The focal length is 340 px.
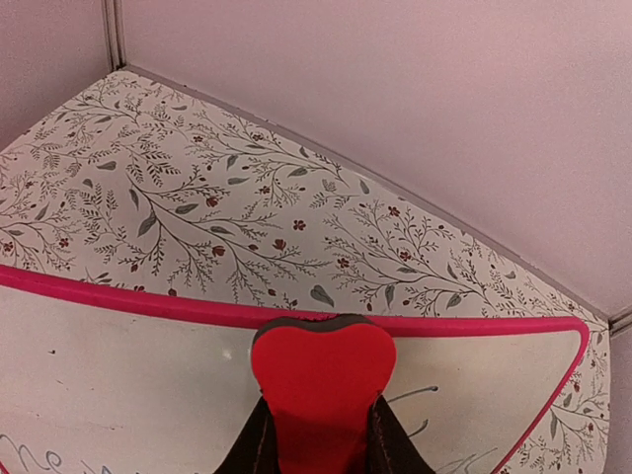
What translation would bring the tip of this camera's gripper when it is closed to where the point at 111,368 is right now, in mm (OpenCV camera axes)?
(-74, -5, 4)

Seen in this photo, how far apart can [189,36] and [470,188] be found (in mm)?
536

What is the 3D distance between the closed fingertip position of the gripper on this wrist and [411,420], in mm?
54

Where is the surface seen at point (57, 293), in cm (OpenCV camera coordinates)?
(-8.4, 1.9, 8.5)

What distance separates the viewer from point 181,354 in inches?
3.85

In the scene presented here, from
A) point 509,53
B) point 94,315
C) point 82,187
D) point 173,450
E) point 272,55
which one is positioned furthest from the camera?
point 272,55

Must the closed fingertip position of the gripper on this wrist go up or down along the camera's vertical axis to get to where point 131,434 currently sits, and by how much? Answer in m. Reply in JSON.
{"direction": "down", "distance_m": 0.032}

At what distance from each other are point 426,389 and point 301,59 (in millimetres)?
464

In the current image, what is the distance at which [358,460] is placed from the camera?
8.1cm

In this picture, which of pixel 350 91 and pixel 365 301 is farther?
pixel 350 91

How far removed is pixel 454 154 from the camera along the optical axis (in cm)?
45.0

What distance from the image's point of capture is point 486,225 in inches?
19.85

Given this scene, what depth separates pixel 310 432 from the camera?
0.080 metres

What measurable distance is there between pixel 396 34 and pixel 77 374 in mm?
450

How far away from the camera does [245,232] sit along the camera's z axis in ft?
1.333

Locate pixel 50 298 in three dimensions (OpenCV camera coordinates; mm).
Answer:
(-88, 21, 85)

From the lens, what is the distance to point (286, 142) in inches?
20.34

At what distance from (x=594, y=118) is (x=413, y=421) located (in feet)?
1.396

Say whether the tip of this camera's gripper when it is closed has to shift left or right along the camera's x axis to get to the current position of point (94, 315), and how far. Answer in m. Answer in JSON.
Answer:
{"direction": "left", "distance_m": 0.073}

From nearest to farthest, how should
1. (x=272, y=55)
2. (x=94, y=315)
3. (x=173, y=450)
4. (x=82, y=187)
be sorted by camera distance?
1. (x=94, y=315)
2. (x=173, y=450)
3. (x=82, y=187)
4. (x=272, y=55)

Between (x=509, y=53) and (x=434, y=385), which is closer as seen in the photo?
(x=434, y=385)

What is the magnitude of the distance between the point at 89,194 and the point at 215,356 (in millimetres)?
405

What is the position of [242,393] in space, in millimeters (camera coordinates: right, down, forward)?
(-26, 55, 106)

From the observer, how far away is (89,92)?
0.496 metres

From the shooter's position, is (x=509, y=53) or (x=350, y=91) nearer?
(x=509, y=53)

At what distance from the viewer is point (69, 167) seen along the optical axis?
39.6cm

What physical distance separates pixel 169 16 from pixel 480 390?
0.665 m
